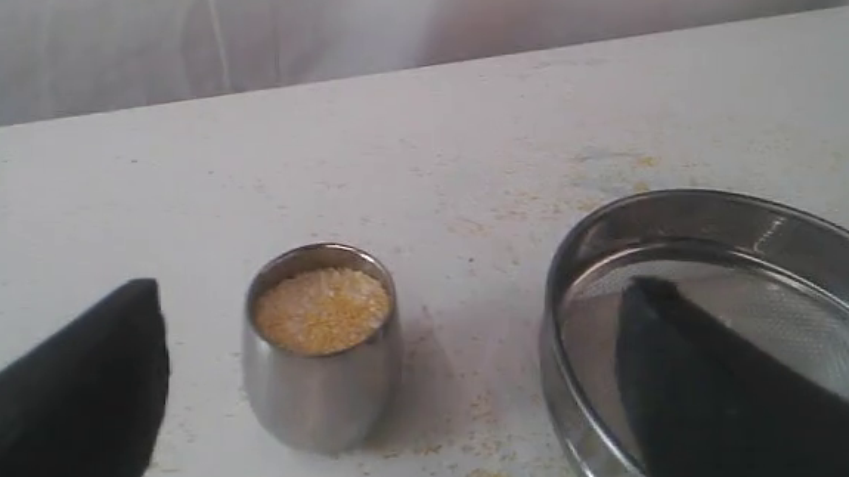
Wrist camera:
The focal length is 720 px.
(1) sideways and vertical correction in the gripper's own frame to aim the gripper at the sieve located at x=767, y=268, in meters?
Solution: Shift 0.217 m right and 0.146 m down.
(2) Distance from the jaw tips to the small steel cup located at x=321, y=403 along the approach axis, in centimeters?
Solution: Close to 14.7 cm.
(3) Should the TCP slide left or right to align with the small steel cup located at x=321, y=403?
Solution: I'd say left.
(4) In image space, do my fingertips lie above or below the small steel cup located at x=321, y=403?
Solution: The fingertips appear above the small steel cup located at x=321, y=403 in the camera image.
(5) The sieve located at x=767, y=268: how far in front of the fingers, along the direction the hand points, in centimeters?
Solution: It's 26.5 cm.
